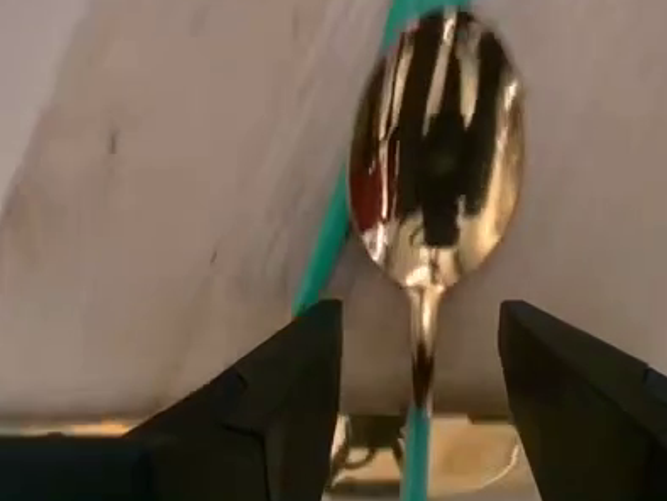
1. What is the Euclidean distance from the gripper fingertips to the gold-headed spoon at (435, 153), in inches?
roughly 1.4 inches
